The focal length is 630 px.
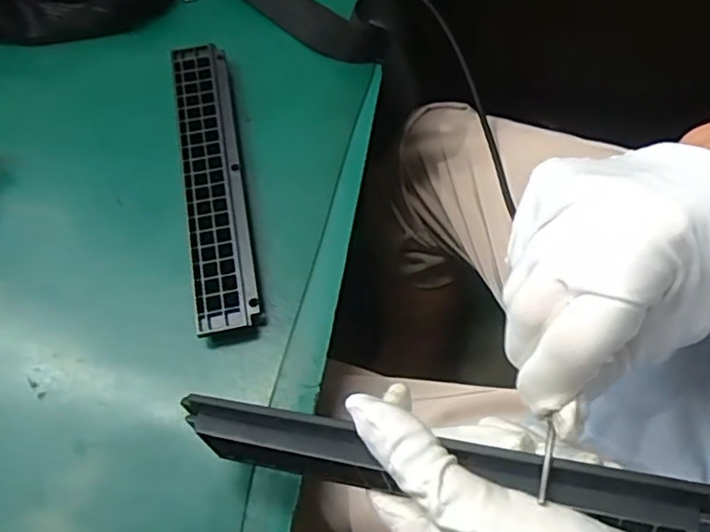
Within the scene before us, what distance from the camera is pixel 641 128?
3.581 ft

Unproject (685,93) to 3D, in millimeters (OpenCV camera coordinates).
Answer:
(561, -292, 1066)

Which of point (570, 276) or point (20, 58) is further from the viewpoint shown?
point (20, 58)

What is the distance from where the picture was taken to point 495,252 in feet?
1.761

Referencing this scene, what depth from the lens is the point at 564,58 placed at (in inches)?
40.83

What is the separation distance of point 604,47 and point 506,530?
98.5 centimetres

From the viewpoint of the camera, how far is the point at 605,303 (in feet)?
0.696

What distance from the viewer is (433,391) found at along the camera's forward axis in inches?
17.53

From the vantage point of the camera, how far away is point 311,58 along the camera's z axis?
19.28 inches

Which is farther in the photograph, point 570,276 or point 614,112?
point 614,112

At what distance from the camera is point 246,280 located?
1.293 ft

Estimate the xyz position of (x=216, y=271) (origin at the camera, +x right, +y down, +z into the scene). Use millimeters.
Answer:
(-87, 4, 396)

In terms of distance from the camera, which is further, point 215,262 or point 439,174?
point 439,174

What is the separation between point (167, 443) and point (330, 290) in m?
0.135

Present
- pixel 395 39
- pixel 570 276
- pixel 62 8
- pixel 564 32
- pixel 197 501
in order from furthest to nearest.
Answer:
pixel 564 32, pixel 62 8, pixel 395 39, pixel 197 501, pixel 570 276

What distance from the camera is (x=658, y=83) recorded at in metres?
1.062

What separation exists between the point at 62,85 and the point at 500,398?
0.421 m

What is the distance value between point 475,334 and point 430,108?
52.0 cm

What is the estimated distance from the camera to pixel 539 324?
22.3 cm

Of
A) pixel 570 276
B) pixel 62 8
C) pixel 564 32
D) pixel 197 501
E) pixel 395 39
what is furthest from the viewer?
pixel 564 32

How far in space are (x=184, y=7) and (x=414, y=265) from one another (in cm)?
32.7

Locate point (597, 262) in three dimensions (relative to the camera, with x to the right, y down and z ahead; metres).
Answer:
(0.084, -0.001, 0.217)

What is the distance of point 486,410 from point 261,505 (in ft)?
0.558
